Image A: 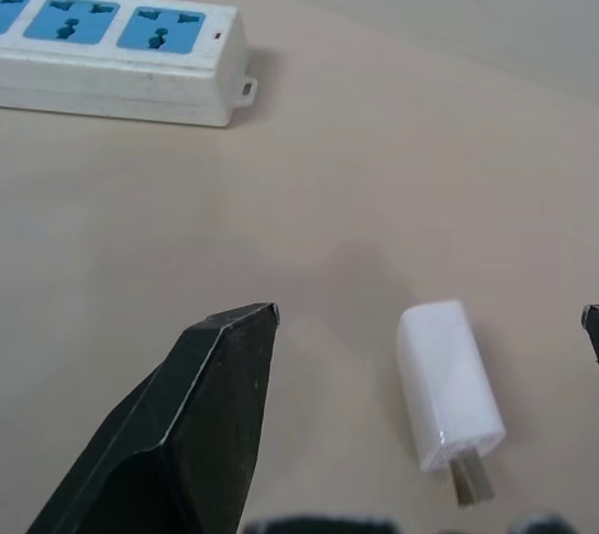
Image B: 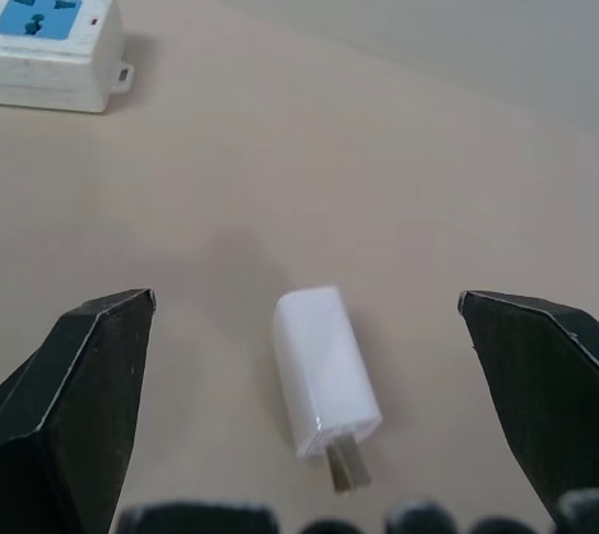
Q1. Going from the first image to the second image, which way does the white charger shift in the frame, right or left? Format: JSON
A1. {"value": "left"}

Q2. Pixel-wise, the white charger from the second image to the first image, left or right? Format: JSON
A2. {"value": "right"}

